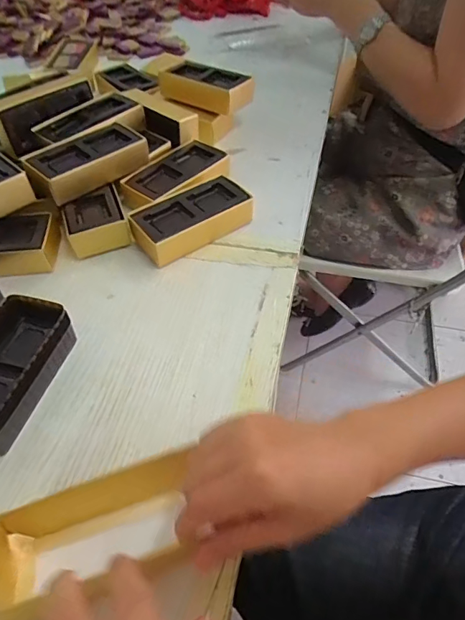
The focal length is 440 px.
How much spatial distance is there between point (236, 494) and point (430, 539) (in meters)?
0.324

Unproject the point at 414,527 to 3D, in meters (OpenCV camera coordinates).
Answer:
(0.187, 0.223, 0.452)

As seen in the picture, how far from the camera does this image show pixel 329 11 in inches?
26.39

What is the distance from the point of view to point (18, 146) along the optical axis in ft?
1.616

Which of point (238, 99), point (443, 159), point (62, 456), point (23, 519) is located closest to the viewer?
point (23, 519)

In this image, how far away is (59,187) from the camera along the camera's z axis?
1.439 feet

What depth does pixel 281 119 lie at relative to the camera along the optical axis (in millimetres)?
586

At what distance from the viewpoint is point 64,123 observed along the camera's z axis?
502 mm

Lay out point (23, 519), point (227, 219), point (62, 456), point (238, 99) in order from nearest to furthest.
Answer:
point (23, 519), point (62, 456), point (227, 219), point (238, 99)

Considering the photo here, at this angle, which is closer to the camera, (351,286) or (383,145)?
(383,145)

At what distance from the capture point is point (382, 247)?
79.7 centimetres

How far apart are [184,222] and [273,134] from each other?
8.54 inches

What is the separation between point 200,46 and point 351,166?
345 millimetres

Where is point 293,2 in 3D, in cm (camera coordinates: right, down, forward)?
(9.4, -47.7, 68.3)

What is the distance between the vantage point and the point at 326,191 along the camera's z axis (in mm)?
828

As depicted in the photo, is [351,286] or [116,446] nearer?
[116,446]

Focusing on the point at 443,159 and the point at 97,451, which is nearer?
the point at 97,451

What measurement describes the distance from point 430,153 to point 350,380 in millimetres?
625

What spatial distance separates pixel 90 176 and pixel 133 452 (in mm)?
283

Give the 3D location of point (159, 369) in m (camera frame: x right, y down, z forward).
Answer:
(-0.059, 0.048, 0.355)

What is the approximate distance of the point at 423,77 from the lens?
66.7 cm

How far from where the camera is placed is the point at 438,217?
751 millimetres

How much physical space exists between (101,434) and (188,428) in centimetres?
6.5
